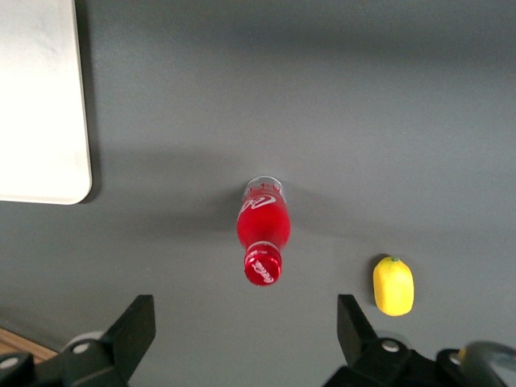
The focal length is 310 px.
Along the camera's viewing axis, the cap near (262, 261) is 22.2 cm out.
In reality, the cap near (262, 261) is 2.7 cm wide.
